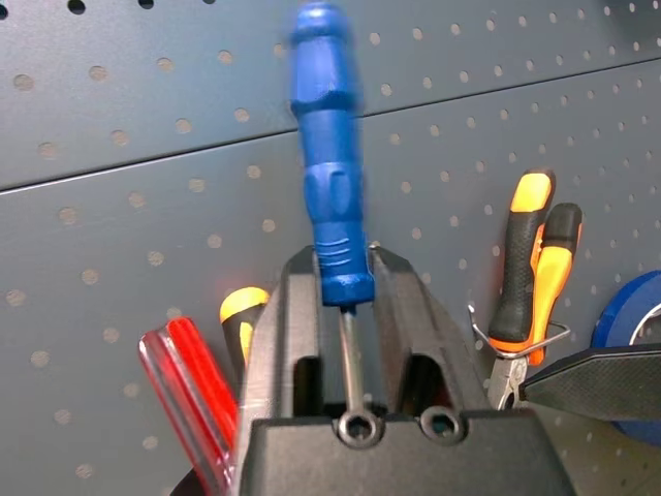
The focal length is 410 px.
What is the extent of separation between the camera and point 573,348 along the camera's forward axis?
0.841 ft

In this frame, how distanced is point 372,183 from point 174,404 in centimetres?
13.5

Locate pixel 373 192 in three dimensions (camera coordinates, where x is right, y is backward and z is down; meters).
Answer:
(0.022, -0.211, -0.030)

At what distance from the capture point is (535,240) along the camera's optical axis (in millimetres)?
220

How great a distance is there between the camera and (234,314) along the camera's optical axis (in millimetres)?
168

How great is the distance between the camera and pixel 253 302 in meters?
0.170

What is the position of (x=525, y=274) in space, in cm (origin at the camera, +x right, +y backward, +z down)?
(10.5, -21.9, 1.3)

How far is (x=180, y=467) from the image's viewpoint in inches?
7.13

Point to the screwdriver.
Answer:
[332,155]

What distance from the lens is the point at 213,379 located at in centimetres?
14.9

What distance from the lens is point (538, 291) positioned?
8.68 inches

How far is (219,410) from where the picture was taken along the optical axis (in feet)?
0.475
